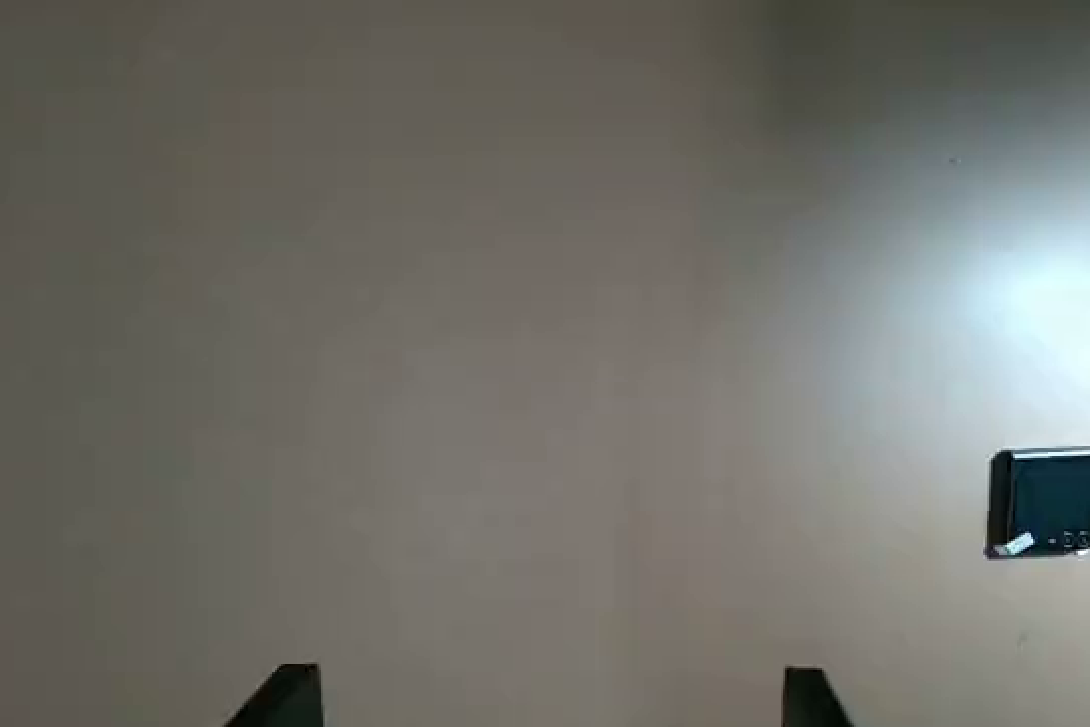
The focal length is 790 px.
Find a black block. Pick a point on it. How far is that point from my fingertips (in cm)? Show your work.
Where the fingertips would meet: at (557, 679), depth ≈ 15.6 cm
Black block: at (1048, 503), depth ≈ 62.9 cm
Forward = object depth − fingertip depth = 62.9 − 15.6 = 47.3 cm
Right of the fingertips ≈ 37.2 cm
Down from the fingertips ≈ 1.3 cm
Distance = √(forward² + right² + down²) = √(47.3² + 37.2² + 1.3²) = 60.2 cm
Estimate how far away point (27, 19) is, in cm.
56.7
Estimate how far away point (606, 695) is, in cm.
66.7
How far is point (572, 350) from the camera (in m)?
0.610
